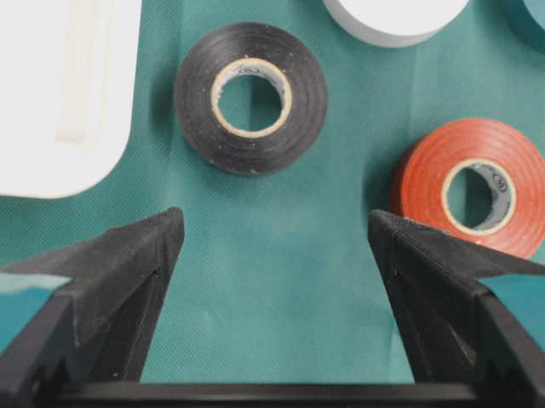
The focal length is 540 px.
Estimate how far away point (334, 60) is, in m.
0.269
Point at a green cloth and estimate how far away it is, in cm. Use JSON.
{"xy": [277, 299], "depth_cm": 26.0}
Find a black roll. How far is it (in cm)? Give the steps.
Location: (244, 48)
Endpoints: (174, 99), (326, 99)
Span in the image = 326 − 174 = 152 px
Real span ≈ 6.9 cm
Distance = focal length × real span / span in the image = 540 × 6.9 / 152 = 24.5 cm
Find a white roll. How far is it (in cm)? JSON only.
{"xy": [383, 23], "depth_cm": 25.3}
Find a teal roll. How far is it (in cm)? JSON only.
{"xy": [530, 33], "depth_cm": 27.0}
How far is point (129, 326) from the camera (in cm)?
13.4
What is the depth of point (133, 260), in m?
0.123
